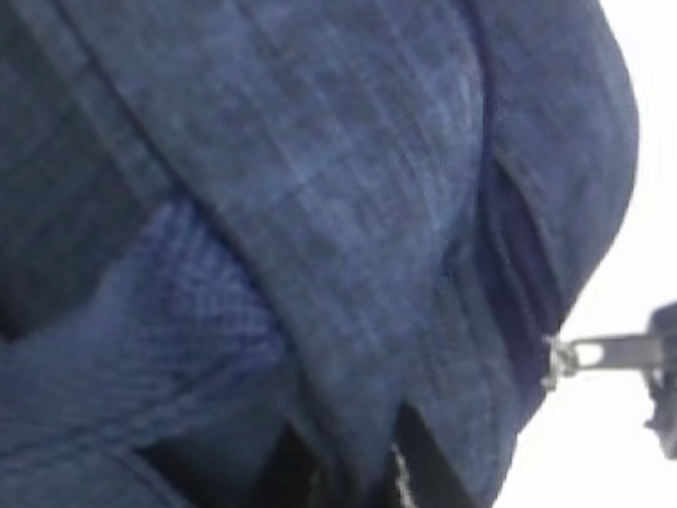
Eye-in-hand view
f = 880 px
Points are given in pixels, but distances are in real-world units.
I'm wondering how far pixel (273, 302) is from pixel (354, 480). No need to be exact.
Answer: Approx. 21 mm.
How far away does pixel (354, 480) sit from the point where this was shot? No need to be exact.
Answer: Approx. 96 mm.
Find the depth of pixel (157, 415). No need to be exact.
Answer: Approx. 98 mm.
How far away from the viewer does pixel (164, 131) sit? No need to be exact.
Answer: Approx. 99 mm.
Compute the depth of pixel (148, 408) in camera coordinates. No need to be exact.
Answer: Approx. 98 mm.
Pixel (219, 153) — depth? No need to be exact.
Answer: Approx. 99 mm.
